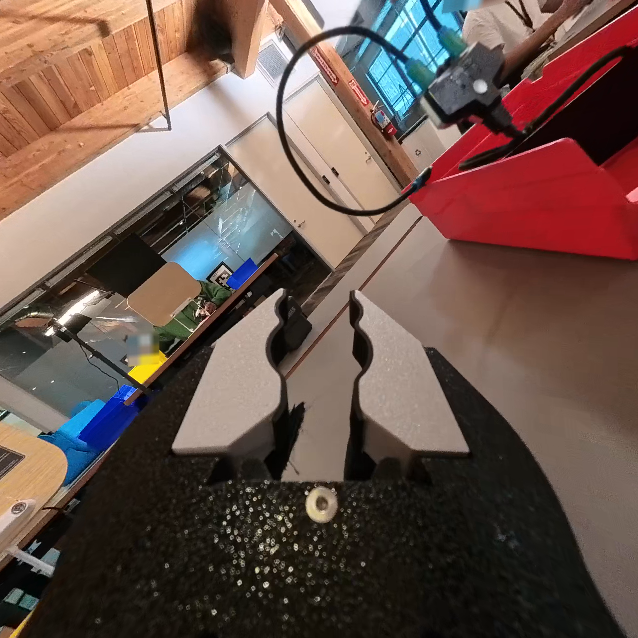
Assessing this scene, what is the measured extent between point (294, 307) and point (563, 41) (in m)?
1.670

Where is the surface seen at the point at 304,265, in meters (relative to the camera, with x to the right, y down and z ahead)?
(-0.229, -0.871, 4.346)

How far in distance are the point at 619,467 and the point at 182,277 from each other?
5.647ft

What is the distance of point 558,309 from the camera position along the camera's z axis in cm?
19.9

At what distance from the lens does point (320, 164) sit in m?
4.353

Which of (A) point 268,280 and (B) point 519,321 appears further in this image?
(A) point 268,280

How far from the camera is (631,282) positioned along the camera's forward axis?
0.175 m

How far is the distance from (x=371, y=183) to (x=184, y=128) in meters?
2.990

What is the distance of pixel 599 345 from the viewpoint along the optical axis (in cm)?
16.2

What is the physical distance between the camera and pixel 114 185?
325.3 cm

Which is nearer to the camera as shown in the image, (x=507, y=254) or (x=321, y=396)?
(x=507, y=254)

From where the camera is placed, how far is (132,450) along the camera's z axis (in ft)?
0.203

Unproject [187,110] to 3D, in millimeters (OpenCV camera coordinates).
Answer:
(-1762, -2791, 3589)

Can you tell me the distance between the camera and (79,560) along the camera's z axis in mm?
46

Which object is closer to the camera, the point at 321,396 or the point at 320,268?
the point at 321,396

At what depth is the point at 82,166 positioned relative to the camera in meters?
3.125

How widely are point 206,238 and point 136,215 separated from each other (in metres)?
0.847
